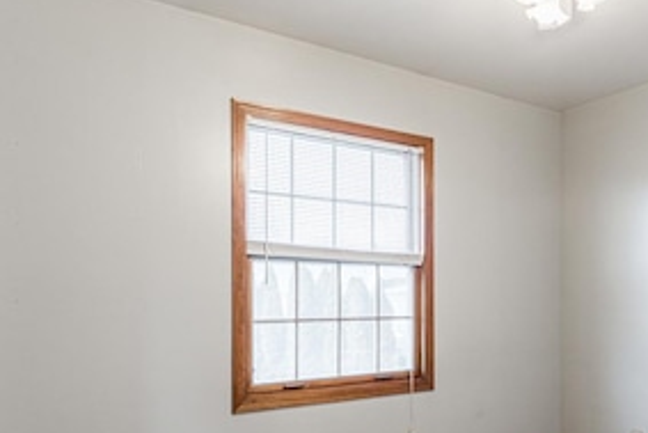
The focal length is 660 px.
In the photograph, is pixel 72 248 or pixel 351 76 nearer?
pixel 72 248

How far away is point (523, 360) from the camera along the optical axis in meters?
3.92

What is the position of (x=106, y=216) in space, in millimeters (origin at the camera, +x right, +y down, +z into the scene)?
(-836, 20, 2943)

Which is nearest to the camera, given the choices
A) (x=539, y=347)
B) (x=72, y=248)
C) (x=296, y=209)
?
(x=72, y=248)

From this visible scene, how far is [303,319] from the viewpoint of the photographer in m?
3.36

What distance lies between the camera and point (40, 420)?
9.00 feet

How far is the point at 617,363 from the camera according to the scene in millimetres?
3620

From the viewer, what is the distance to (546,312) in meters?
4.04

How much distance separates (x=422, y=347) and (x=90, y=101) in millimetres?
1963

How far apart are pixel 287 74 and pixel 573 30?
4.52ft

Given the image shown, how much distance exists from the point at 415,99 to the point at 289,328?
1.44 metres

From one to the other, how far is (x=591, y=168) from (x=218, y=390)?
256cm

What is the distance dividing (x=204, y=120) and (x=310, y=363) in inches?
49.0

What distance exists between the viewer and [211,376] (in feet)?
10.0

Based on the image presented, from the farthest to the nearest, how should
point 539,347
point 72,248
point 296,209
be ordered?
point 539,347 > point 296,209 > point 72,248

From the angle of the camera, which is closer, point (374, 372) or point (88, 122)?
point (88, 122)

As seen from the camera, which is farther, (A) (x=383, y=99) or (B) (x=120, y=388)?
(A) (x=383, y=99)

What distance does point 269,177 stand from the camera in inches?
131

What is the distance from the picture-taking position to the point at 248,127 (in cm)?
329

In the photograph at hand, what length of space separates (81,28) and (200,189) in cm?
74

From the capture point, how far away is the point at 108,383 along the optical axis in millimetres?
2868

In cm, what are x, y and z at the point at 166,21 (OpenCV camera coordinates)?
(-62, -81, 315)

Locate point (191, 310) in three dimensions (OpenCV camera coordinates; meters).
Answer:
(-0.55, 0.42, 3.05)
